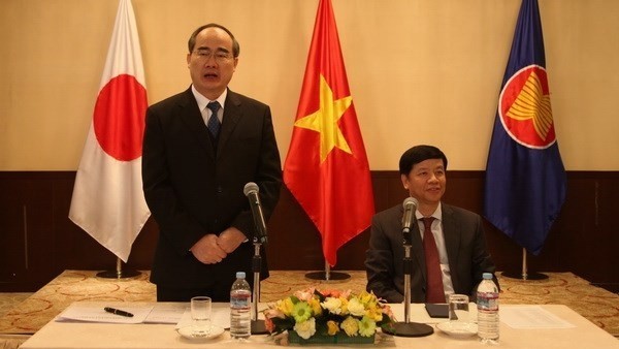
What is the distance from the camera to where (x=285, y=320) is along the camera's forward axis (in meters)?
2.30

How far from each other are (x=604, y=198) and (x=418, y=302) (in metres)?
3.72

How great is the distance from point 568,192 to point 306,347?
4585 mm

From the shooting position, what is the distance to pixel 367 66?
6188 millimetres

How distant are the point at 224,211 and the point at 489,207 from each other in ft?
11.6

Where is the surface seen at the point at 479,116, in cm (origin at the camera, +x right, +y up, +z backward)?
(149, 51, -621)

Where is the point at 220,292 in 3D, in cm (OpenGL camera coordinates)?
(-37, -49, -296)

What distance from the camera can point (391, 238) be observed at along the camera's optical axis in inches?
128

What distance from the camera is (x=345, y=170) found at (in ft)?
19.0

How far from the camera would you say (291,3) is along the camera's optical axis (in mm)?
6160

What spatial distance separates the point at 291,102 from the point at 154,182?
10.8ft

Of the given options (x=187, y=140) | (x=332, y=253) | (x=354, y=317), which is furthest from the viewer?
(x=332, y=253)

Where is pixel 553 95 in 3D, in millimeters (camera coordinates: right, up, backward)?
(2138, 692, -6203)

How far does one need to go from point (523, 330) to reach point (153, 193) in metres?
1.56

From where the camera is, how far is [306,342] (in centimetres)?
229

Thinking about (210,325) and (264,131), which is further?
(264,131)

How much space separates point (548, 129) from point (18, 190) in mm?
4562

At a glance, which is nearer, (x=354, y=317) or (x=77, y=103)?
(x=354, y=317)

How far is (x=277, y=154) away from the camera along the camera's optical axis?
321 cm

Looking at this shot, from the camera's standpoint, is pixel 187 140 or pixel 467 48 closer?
pixel 187 140

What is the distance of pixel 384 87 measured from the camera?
6199 mm

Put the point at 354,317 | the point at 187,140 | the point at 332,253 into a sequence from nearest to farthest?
the point at 354,317 < the point at 187,140 < the point at 332,253

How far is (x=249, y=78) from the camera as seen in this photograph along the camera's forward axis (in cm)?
616
